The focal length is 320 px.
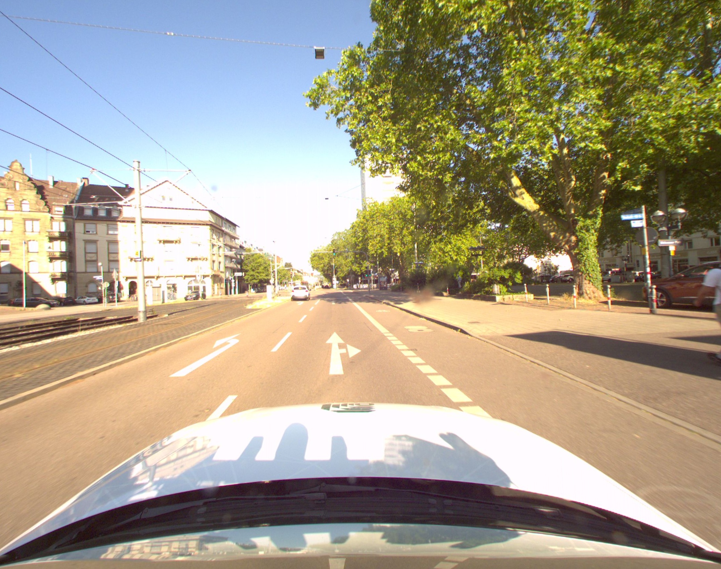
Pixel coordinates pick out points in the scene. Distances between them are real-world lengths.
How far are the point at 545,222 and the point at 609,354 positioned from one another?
40.0 feet

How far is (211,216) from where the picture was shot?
69583 mm

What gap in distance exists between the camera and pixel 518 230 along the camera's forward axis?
2410cm

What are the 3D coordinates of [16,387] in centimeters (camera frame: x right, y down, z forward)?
(-546, 161, 487)

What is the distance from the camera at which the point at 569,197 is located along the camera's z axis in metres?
16.0

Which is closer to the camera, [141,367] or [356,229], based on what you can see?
[141,367]

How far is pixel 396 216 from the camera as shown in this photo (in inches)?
2040

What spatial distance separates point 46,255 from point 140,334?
6406cm

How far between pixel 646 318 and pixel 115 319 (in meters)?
23.9

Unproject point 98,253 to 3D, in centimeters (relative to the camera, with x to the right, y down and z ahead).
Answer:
(-4912, -573, 5792)

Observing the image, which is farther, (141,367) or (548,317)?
(548,317)

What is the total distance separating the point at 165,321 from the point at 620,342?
16.7m

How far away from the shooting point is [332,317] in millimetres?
16205

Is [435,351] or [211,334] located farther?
[211,334]

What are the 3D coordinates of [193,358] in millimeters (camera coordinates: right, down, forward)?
(-3717, 1626, 7019)

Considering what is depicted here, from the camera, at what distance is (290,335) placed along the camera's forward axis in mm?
10256

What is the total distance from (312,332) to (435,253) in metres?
57.6

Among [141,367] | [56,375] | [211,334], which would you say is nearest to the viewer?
[56,375]

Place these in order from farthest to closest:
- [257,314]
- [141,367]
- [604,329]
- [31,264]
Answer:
[31,264] → [257,314] → [604,329] → [141,367]

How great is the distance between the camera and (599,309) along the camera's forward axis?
13346 millimetres

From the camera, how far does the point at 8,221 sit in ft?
170

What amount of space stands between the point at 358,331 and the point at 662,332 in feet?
26.0

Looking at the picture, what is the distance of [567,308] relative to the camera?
46.3 ft
